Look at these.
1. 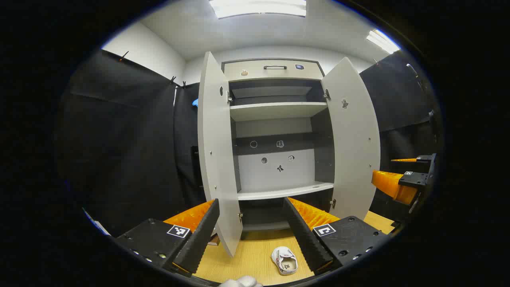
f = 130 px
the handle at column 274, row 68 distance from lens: 52 centimetres.
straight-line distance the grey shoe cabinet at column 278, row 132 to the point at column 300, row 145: 15 centimetres.
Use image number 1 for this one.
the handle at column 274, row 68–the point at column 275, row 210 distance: 86 centimetres.
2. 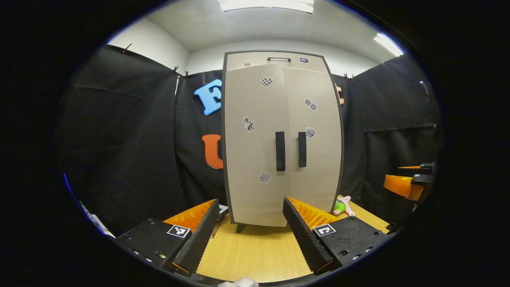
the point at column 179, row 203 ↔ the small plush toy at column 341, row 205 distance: 118 centimetres.
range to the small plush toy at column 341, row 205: 52 centimetres.
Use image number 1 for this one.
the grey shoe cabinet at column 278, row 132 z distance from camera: 70 centimetres.
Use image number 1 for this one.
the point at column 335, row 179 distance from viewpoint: 47 centimetres.
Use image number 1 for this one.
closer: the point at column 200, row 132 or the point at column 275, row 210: The point at column 200, row 132.
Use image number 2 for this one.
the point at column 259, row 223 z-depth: 43 centimetres.
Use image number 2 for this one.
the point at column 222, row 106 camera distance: 45 centimetres.
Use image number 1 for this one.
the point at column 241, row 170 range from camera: 69 centimetres.
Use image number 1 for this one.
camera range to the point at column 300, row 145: 70 centimetres.
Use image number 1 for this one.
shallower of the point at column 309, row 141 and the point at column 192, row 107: The point at column 309, row 141.
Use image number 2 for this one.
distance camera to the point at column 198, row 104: 98 centimetres.
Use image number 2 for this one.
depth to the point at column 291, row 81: 42 centimetres.
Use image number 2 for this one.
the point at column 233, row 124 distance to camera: 44 centimetres.
